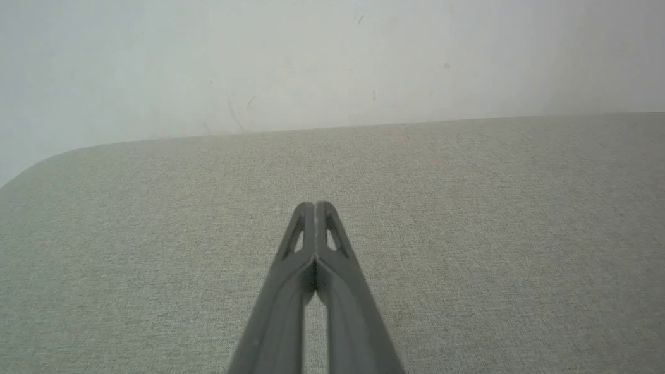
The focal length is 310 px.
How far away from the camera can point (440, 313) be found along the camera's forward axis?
0.667ft

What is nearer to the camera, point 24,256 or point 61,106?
point 24,256

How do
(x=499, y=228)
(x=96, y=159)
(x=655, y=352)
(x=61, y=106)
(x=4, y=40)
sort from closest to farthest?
1. (x=655, y=352)
2. (x=499, y=228)
3. (x=96, y=159)
4. (x=4, y=40)
5. (x=61, y=106)

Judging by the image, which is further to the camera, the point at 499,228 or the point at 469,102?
the point at 469,102

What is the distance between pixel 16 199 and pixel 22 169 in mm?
395

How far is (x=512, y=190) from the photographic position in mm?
293

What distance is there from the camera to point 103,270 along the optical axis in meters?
0.24

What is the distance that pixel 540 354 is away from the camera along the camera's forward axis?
7.28 inches

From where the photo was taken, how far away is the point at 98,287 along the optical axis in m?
0.23

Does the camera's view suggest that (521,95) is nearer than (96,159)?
No

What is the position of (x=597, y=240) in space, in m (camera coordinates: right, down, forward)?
(0.204, 0.041, 0.242)

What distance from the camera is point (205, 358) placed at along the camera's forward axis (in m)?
0.19

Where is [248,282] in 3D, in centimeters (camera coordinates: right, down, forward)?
(-6.0, 6.8, 22.3)

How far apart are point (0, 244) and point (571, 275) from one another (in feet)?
1.57

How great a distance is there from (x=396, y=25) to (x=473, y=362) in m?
0.48

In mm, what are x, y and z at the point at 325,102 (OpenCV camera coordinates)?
(-13, -155, 570)

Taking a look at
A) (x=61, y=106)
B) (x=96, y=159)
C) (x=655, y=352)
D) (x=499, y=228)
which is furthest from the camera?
(x=61, y=106)

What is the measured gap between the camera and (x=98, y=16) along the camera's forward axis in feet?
1.48

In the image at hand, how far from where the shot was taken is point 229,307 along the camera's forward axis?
0.21 m

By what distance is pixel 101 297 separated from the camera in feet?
0.72

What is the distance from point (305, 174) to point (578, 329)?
24.5cm

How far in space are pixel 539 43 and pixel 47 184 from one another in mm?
762

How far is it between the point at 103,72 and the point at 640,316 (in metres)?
0.72
